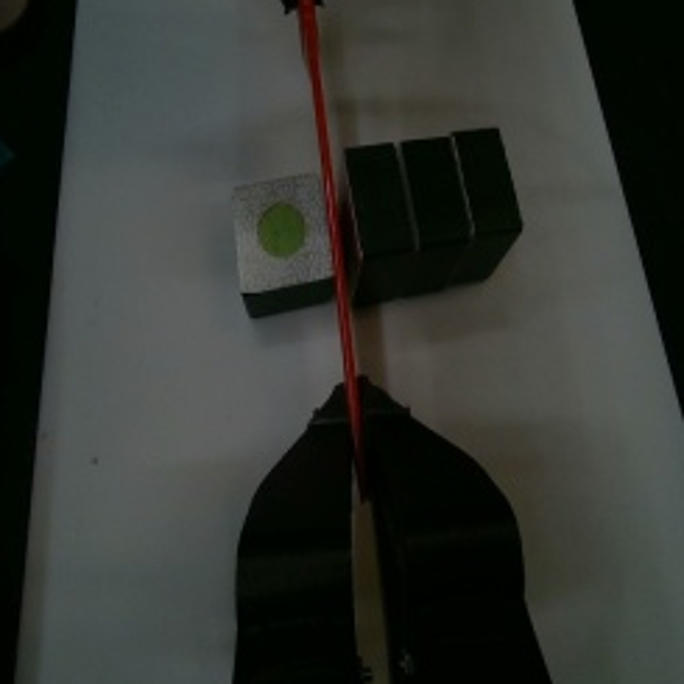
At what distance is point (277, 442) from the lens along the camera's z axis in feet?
0.52

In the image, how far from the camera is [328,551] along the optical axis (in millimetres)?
73

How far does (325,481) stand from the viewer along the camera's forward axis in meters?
0.09

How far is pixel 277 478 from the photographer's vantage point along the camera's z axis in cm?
9.1

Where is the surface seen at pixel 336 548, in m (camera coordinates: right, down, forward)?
(-0.001, 0.026, 0.073)

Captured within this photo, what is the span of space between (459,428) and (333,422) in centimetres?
7.1

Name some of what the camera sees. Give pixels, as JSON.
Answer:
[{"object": "white cutting board", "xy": [154, 406]}]

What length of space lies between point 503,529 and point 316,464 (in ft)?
0.13

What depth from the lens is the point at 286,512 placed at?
0.263 ft

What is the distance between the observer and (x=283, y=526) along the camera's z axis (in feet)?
0.25

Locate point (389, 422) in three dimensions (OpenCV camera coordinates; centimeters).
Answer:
(1.2, 1.5, 10.8)

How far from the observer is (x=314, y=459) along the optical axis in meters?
0.10

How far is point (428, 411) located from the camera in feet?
0.54

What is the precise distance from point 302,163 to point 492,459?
11.8 centimetres
